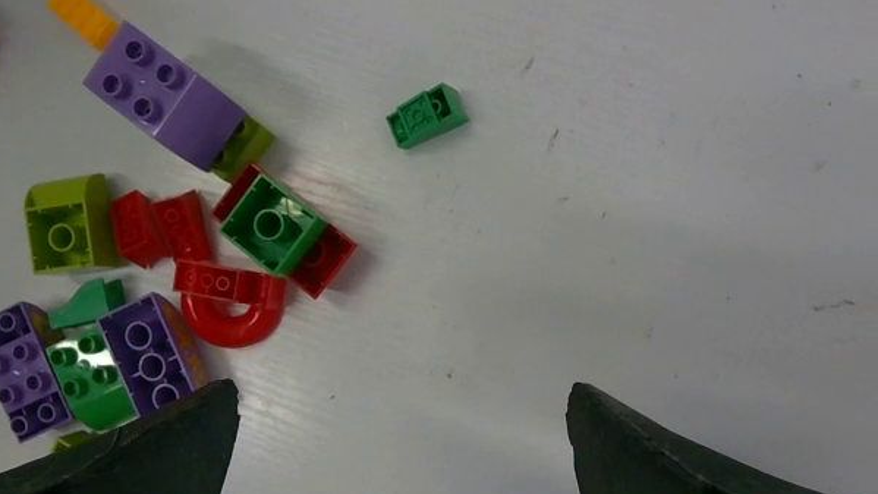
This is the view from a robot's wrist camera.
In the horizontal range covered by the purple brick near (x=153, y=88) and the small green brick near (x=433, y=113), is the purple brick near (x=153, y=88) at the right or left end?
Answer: left
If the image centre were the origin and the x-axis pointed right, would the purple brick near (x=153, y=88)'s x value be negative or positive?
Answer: negative
